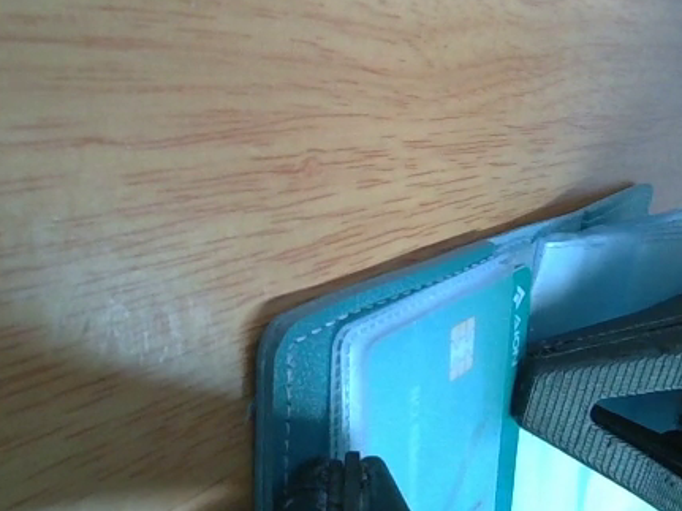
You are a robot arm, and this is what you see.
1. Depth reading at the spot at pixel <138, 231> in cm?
6.5 centimeters.
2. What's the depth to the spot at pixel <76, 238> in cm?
6.0 centimeters.
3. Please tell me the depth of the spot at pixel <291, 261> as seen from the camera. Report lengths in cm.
8.3 centimeters.
